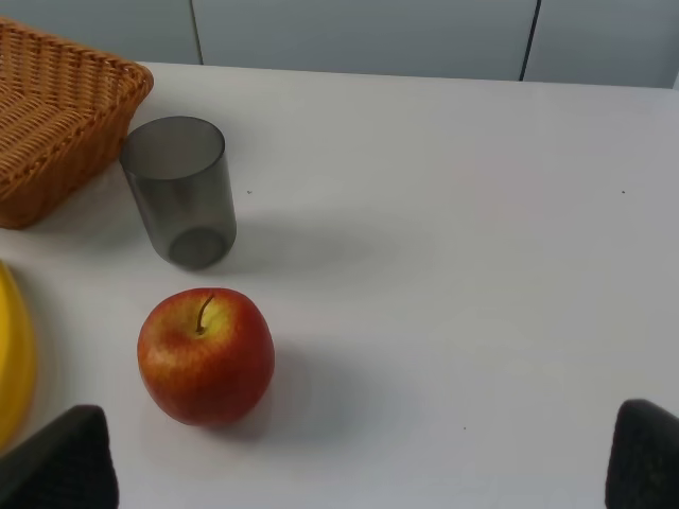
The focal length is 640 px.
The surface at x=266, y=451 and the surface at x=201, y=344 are 83 millimetres apart.
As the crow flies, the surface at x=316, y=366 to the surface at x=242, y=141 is 251 millimetres.
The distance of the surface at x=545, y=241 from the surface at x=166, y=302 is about 295 millimetres.
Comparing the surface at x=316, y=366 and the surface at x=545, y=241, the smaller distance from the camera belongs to the surface at x=316, y=366.
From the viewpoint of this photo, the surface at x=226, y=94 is 637 millimetres away.
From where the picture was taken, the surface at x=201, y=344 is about 359 millimetres away.
